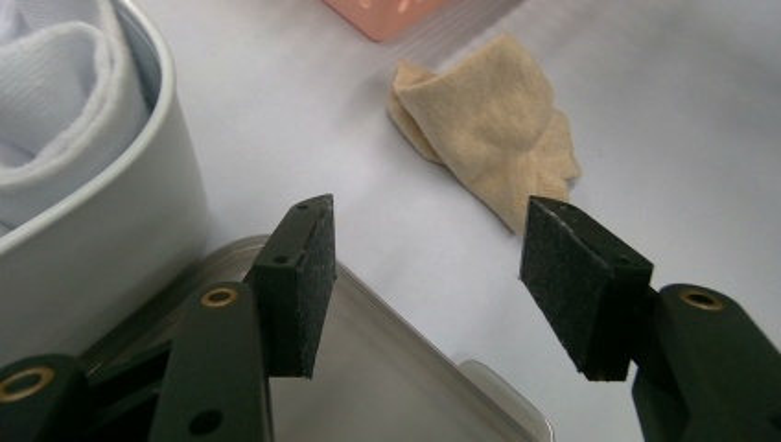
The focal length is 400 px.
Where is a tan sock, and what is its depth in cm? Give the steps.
Position in the image: (476, 115)
Endpoints: (441, 162), (547, 82)
Apparent size = sqrt((547 - 441)**2 + (162 - 82)**2) = 133 px
Actual size ~ 5.6 cm
Distance from the camera = focal length * actual size / apparent size = 400 * 5.6 / 133 = 16.8 cm
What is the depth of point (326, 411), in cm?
13.6
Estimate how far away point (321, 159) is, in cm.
17.9
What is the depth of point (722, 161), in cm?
23.5
